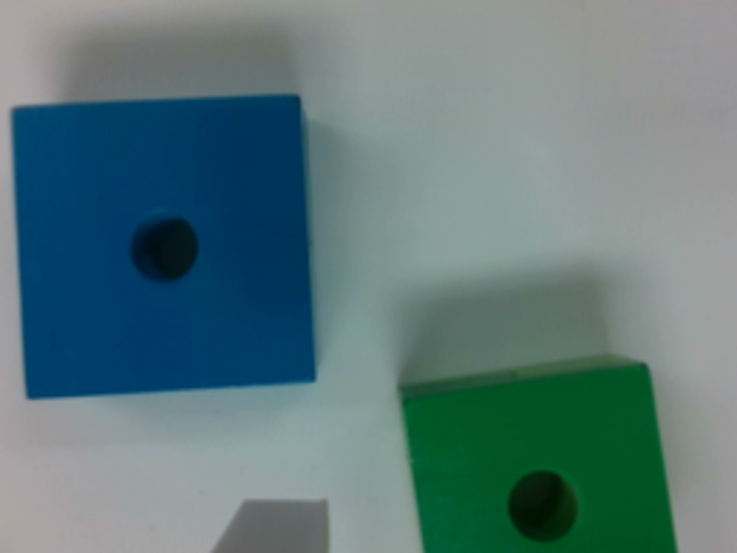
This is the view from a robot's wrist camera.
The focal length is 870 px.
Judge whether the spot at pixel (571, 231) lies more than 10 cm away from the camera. yes
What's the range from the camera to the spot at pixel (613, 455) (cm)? approximately 20.4 cm
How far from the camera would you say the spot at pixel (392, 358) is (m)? approximately 0.235 m
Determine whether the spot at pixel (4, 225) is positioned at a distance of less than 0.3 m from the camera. yes
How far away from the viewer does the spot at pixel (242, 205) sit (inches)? approximately 8.2 in
